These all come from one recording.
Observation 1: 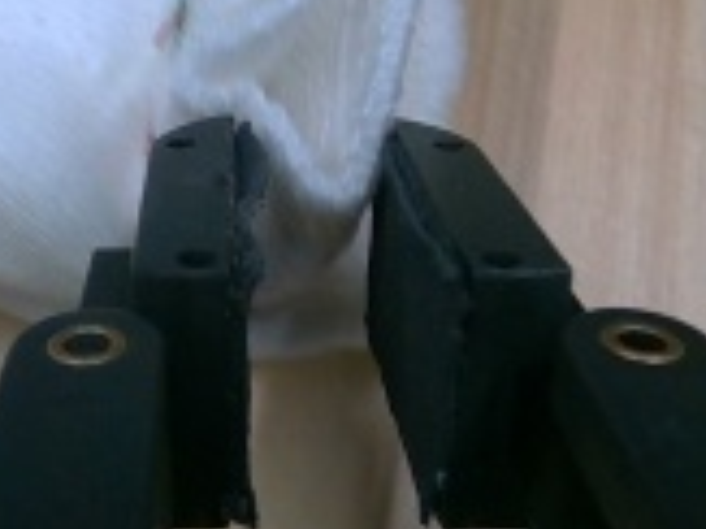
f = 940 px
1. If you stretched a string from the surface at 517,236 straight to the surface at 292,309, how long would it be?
1.4 in
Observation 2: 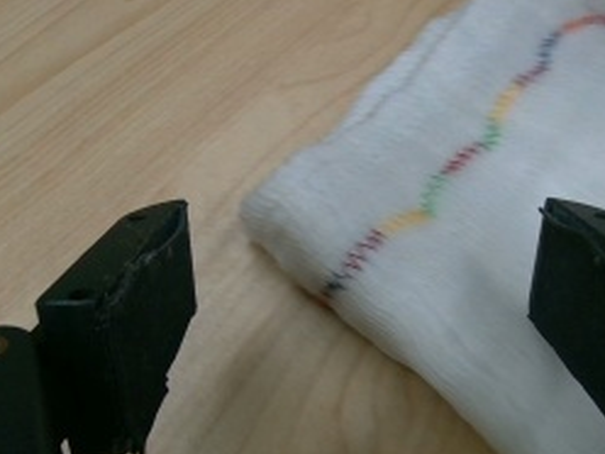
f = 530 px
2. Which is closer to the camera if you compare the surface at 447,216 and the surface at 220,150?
the surface at 447,216
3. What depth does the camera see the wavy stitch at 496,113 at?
4.8 in
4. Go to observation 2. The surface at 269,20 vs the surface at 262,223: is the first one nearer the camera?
nope
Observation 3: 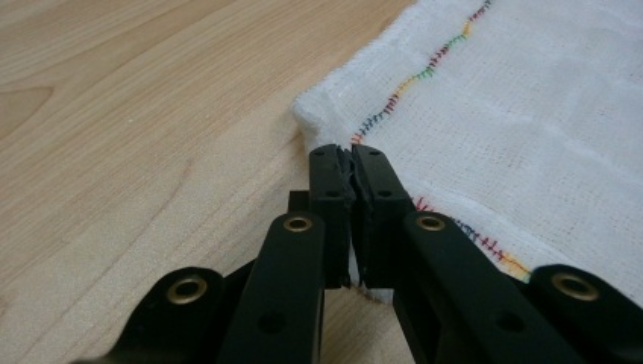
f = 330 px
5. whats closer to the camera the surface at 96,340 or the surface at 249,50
the surface at 96,340
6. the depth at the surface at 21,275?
3.7 in
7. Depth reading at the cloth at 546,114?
5.5 in
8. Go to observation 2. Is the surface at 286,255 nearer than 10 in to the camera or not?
yep
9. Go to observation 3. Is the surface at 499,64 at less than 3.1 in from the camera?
nope
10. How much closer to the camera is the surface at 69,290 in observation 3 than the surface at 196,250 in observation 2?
1.5 in
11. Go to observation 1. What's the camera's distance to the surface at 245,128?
3.9 in
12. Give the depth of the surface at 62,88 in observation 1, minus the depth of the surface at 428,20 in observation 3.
-2.2 in
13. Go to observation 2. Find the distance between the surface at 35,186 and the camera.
5.6 in
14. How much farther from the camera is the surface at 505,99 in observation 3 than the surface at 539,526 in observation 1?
2.3 in
